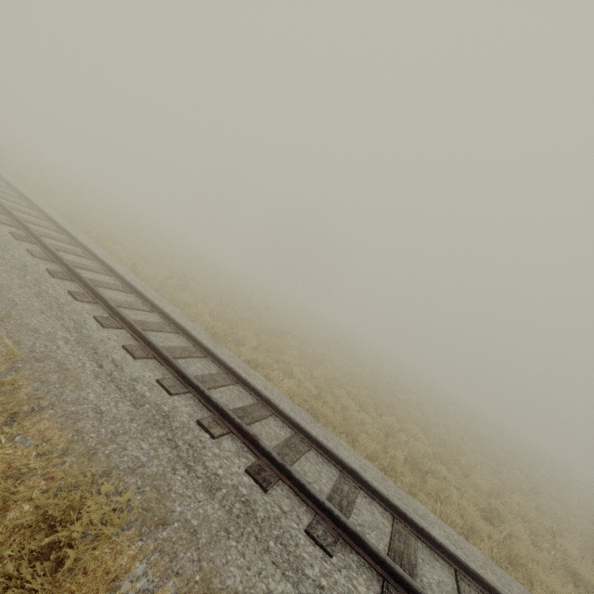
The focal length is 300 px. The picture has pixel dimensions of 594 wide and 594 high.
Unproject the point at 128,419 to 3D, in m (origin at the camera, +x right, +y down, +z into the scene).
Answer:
(-2.37, 1.72, 4.18)

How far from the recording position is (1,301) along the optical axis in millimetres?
5121

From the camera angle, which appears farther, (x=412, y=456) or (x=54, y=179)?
(x=54, y=179)

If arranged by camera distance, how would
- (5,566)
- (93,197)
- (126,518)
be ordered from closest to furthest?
(5,566)
(126,518)
(93,197)

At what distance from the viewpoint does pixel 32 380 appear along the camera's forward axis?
3979 millimetres

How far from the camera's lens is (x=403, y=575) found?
3699 mm

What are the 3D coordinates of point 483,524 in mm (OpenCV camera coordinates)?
(4782, 5856, 7633)

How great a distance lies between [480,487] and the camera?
10.2 m

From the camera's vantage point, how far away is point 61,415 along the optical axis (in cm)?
370

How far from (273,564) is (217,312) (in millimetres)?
10910

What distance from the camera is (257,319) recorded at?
1516 cm

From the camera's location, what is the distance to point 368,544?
3893 millimetres

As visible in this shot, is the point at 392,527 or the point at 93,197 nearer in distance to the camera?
the point at 392,527

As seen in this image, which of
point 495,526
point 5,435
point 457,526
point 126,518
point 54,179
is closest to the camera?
point 126,518

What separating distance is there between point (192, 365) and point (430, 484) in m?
7.16

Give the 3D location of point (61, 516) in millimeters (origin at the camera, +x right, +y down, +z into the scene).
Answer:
(-2148, 2004, 2711)

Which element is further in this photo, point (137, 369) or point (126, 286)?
point (126, 286)

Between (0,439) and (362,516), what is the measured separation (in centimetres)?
500

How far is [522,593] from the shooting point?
5508mm

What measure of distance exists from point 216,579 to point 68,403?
2.78m
